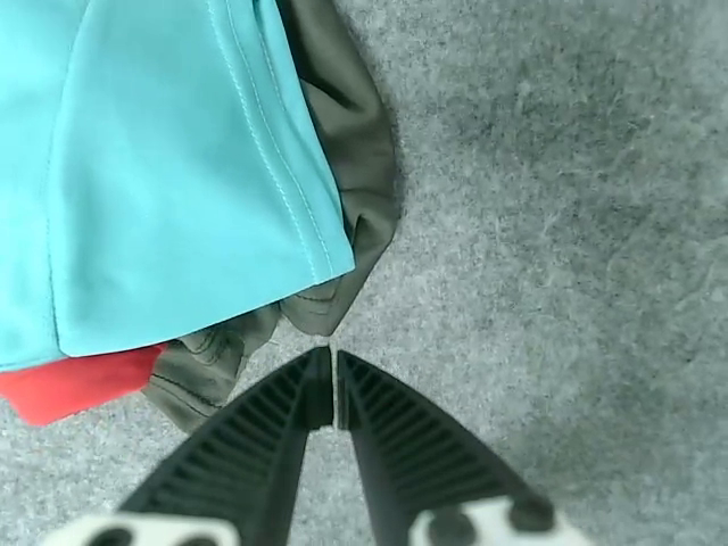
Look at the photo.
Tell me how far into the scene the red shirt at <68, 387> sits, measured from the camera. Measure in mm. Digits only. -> 166
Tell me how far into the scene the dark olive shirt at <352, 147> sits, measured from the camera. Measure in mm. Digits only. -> 206
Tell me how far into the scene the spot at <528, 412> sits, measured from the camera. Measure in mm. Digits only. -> 245
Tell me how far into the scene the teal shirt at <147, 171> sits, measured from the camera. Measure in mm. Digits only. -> 161
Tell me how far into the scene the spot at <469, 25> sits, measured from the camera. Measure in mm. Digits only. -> 210
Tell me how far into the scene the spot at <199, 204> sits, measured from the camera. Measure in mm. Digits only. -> 168
